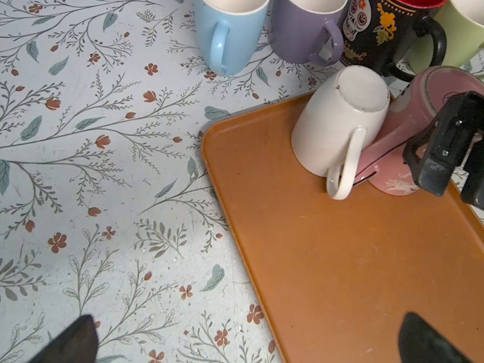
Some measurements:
> Does the white mug @ (335, 129) come after or before the image centre in a left-to-right scan?
after
> After a pan to centre the white mug @ (335, 129) that goes twice as far as needed, on which side of centre does the white mug @ (335, 129) end up, left or right?
left
> If the camera wanted to lean toward the pink mug @ (396, 147), which way would it lean, left or right?
right
